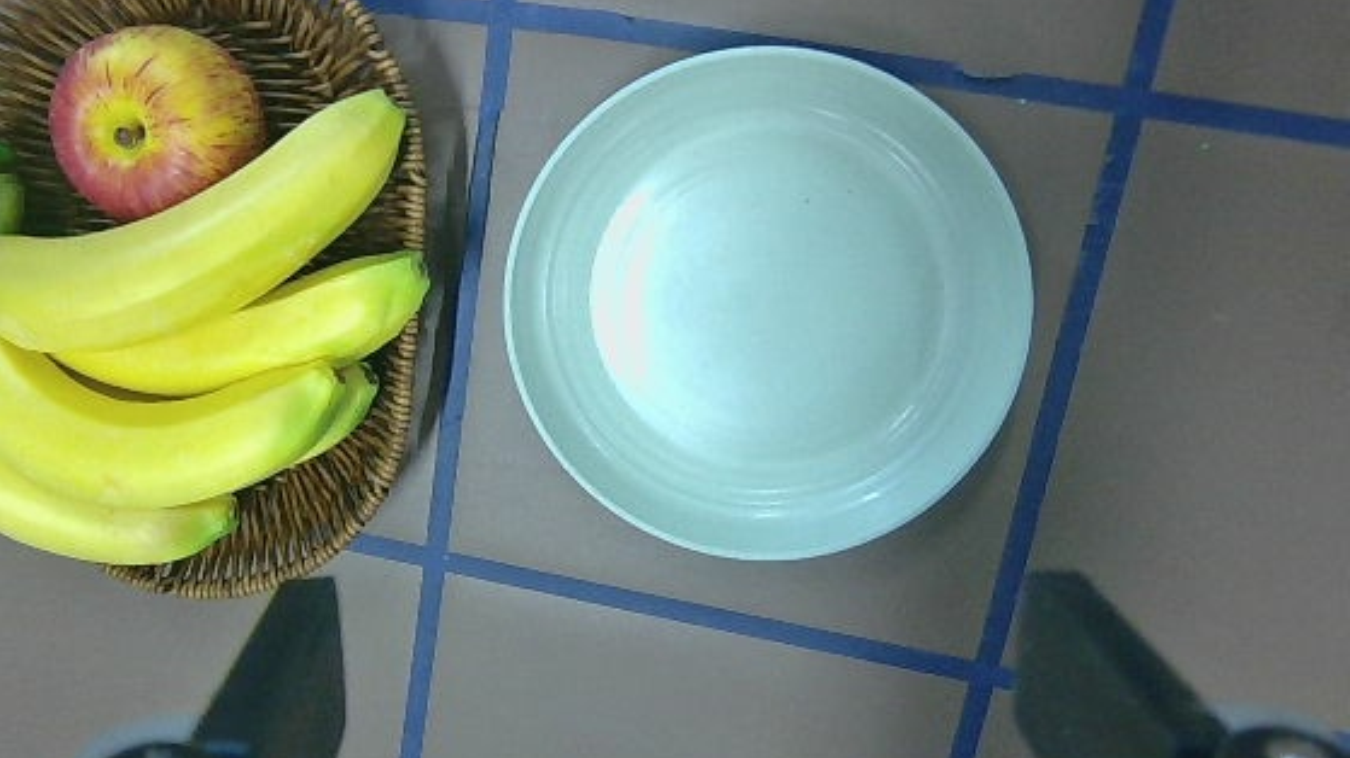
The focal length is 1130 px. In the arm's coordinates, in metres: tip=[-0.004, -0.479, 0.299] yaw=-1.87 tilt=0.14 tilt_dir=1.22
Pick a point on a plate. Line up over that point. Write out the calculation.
Plate: pixel (766, 293)
Where the gripper would land: (747, 276)
Error right in the picture ~ 0.007 m
Error up in the picture ~ -0.007 m
Picture right, in the arm's axes = (cos(yaw), sin(yaw)) = (cos(-1.87), sin(-1.87)) = (-0.295, -0.956)
Picture up, in the arm's axes = (-sin(yaw), cos(yaw)) = (0.956, -0.295)
Move = error right * picture right + error up * picture up = 0.007 * (-0.295, -0.956) + (-0.007) * (0.956, -0.295) = (-0.009, -0.005) m
Goal = tip + move = (-0.004, -0.479) + (-0.009, -0.005) = (-0.013, -0.484) m
Length of the move = sqrt((-0.009)**2 + (-0.005)**2) = 0.010 m
Lined up already (within 0.02 m)? 0.010 < 0.02, so yes
